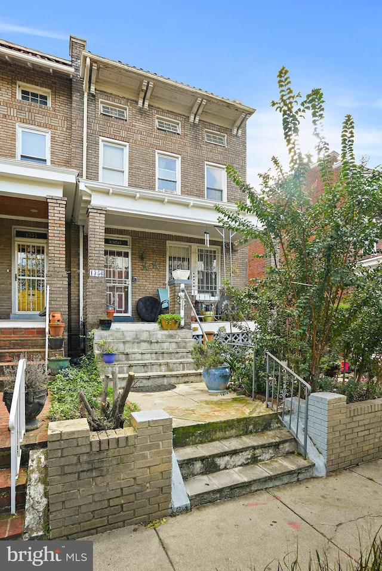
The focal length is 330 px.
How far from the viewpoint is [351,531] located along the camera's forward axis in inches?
103

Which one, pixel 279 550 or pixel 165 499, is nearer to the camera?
pixel 279 550

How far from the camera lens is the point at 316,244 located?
395cm

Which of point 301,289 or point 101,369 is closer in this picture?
point 301,289

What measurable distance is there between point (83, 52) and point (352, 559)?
11.0m

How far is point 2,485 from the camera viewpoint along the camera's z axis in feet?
8.79

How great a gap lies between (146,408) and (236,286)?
23.3ft

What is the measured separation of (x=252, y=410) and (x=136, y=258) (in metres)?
6.88

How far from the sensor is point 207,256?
1129cm

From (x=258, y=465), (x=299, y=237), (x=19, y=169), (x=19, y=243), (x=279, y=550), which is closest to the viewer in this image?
(x=279, y=550)

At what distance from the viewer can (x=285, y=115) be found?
4090mm

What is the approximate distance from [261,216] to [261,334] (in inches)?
64.5

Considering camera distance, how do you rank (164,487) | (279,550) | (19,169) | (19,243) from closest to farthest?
(279,550), (164,487), (19,169), (19,243)

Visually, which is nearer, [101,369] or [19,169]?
[101,369]

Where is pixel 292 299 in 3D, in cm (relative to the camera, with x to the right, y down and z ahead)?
(139, 20, 458)

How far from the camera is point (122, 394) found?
306 centimetres

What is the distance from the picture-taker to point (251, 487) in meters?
3.20

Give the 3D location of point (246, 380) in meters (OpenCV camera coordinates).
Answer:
(0.83, 1.42, 4.93)

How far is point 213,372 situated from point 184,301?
3.41m

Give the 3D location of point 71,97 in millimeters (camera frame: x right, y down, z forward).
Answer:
(-3359, -5303, 9367)

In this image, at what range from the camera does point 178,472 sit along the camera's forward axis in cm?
303

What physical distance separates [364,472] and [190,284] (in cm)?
599

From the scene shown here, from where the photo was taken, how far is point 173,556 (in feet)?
7.61
